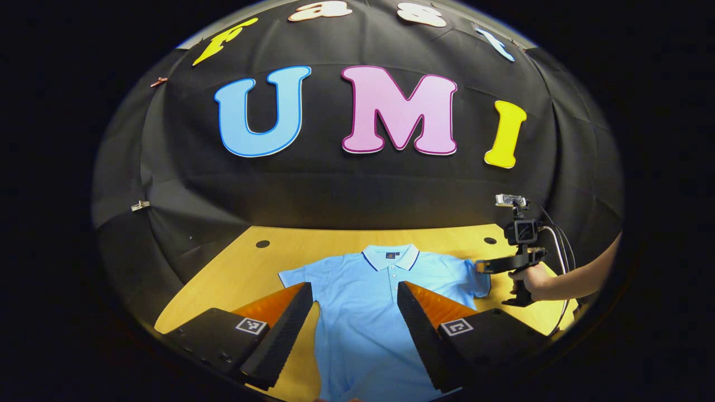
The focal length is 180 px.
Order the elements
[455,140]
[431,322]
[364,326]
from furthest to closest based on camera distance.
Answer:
[455,140] → [364,326] → [431,322]

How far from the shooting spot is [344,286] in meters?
0.372

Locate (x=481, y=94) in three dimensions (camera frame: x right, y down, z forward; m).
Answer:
(0.416, -0.417, 0.365)

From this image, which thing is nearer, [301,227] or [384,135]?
[384,135]

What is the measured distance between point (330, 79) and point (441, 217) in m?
0.627

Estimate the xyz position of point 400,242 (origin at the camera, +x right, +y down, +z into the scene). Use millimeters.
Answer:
(144, 139, 561)

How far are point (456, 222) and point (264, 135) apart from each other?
737 mm

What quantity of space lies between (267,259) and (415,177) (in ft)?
1.754

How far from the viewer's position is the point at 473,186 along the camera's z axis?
52.4 cm

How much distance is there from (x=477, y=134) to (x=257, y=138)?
26.91 inches

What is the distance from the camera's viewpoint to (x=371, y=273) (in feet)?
1.362

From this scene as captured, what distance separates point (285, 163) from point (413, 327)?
535 mm

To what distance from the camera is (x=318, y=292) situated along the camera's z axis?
354 millimetres

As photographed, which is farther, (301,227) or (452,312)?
(301,227)

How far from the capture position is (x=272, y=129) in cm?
43.0

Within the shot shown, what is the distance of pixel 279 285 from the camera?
368mm

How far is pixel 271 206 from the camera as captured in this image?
0.591 metres

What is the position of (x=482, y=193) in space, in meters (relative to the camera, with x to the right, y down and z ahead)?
(0.463, -0.047, 0.537)

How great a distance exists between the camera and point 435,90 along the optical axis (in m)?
0.380

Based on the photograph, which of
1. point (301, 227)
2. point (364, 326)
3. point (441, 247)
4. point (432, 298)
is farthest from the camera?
point (301, 227)

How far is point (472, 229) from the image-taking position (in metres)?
0.594

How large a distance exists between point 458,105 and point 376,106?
25.9 centimetres

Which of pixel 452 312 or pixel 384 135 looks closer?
pixel 452 312
